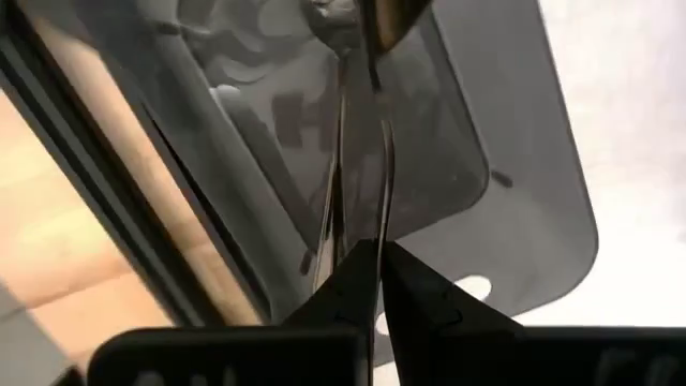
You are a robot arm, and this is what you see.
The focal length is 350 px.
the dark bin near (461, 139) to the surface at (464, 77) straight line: 1.4 inches
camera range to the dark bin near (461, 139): 8.0 inches
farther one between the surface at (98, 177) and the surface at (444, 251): the surface at (444, 251)
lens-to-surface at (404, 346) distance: 3.1 inches
